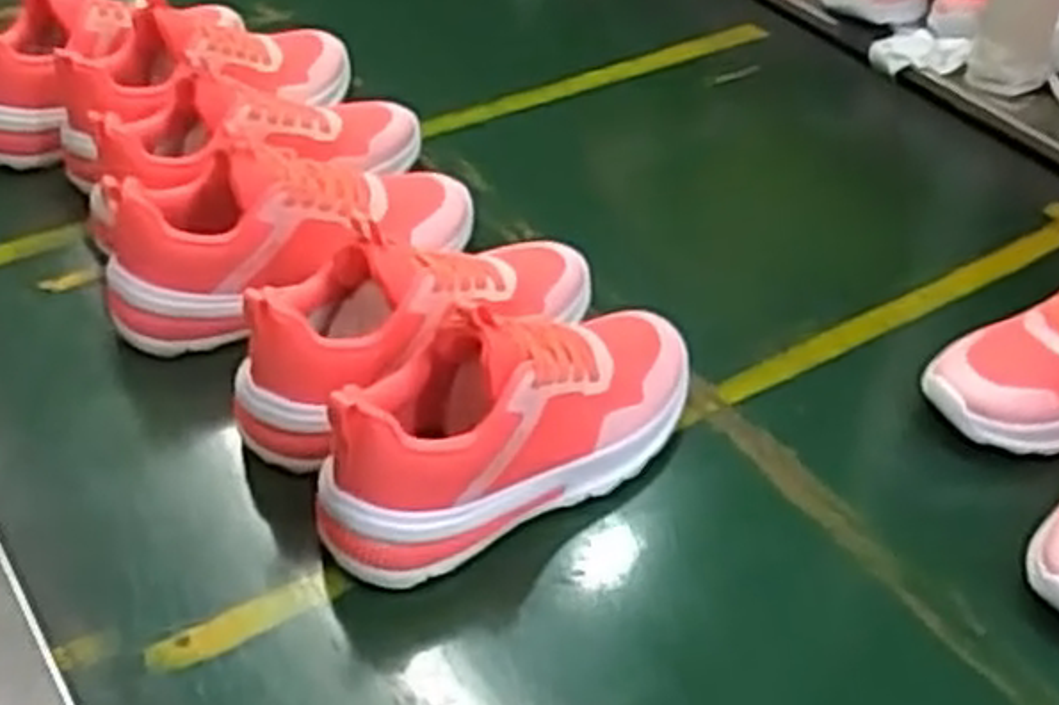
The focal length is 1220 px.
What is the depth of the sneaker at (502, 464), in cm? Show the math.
Edge pixels: (314, 514), (680, 331)
Actual span across the view ~ 21.6 cm
Apparent span = sqrt((680 - 314)**2 + (514 - 331)**2) = 409 px
Depth = focal length * actual span / apparent span = 1220 * 21.6 / 409 = 64.4 cm
